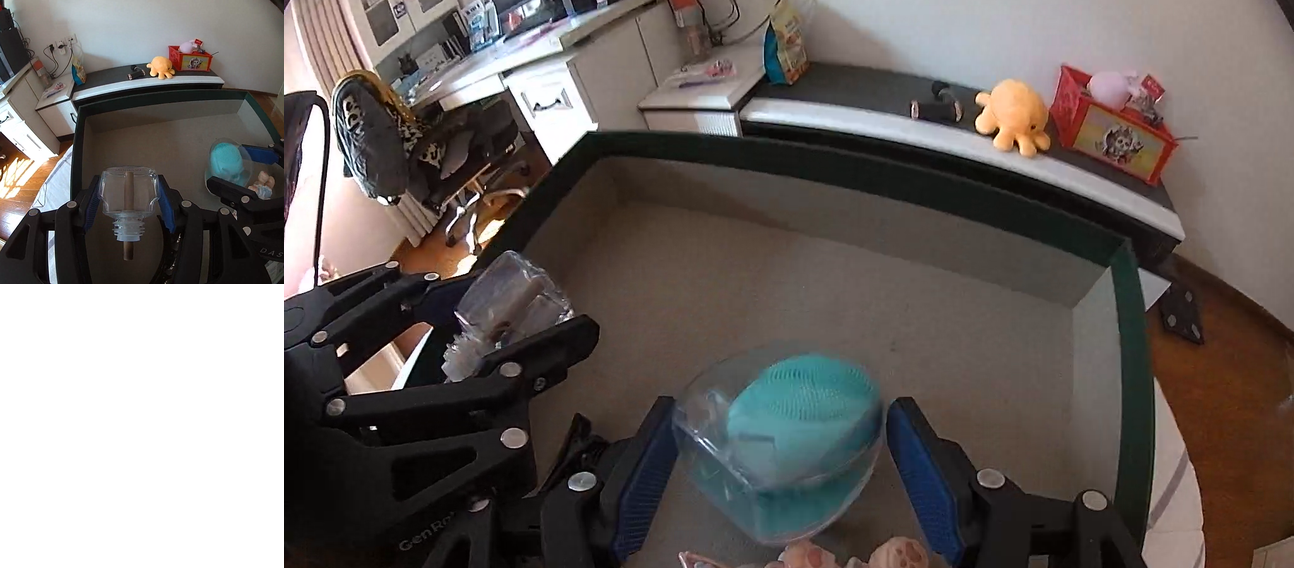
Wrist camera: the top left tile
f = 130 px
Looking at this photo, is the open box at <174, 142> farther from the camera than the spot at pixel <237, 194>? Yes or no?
yes
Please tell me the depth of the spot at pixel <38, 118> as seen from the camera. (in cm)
75.9 centimeters
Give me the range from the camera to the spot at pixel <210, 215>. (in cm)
7.0 centimeters
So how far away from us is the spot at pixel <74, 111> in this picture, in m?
0.831 meters
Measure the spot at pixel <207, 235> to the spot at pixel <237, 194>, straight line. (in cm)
6.9 centimeters
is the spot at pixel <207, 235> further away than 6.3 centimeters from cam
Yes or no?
yes
